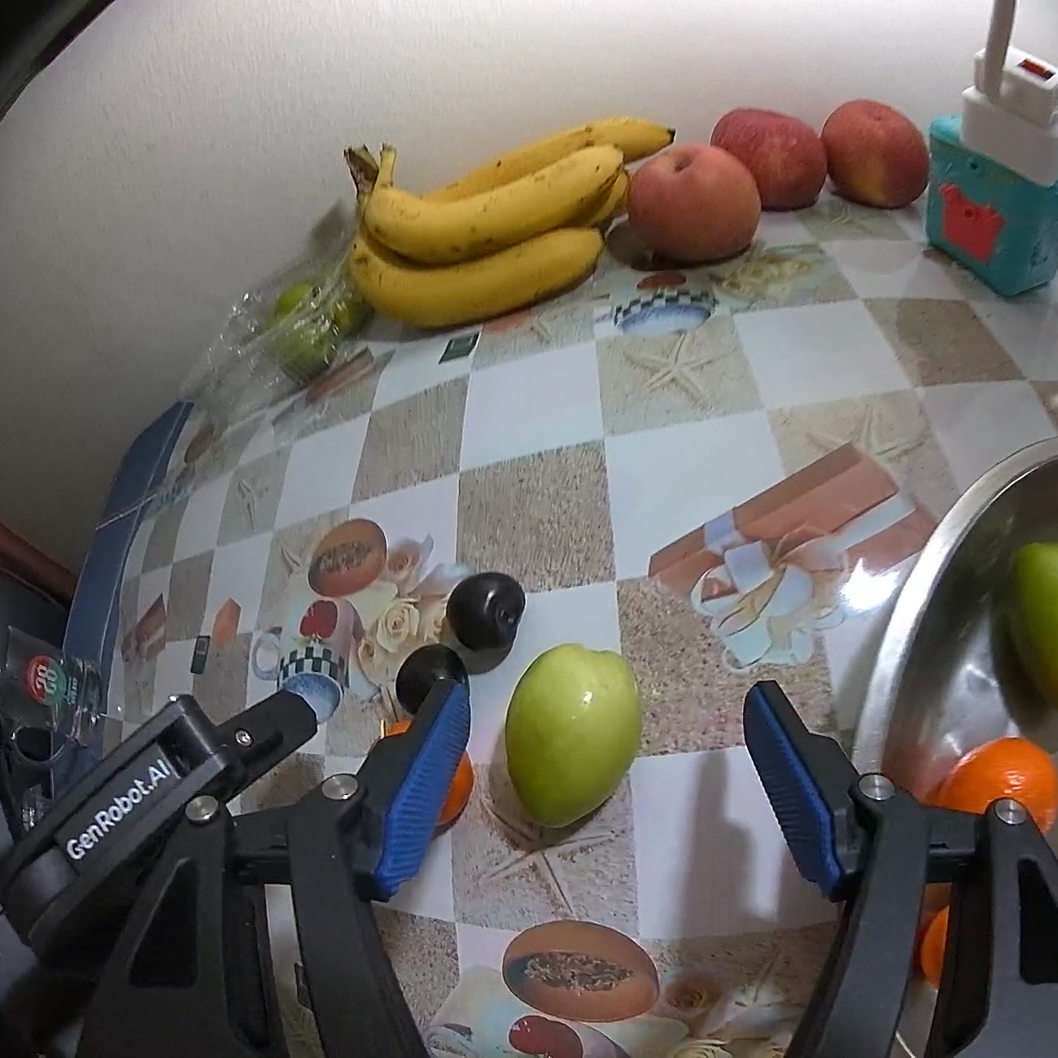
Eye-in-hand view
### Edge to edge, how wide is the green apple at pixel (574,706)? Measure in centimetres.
roughly 3.7 centimetres

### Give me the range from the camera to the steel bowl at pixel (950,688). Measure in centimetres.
Around 12.4 centimetres.

